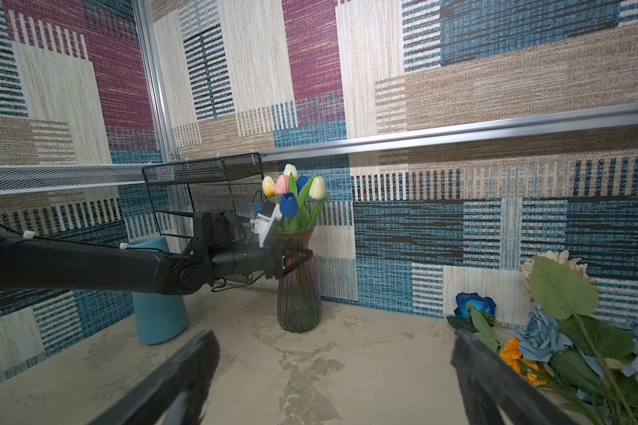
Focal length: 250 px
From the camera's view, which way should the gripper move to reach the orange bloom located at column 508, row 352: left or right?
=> right
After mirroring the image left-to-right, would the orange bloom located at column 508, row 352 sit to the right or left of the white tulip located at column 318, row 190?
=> left
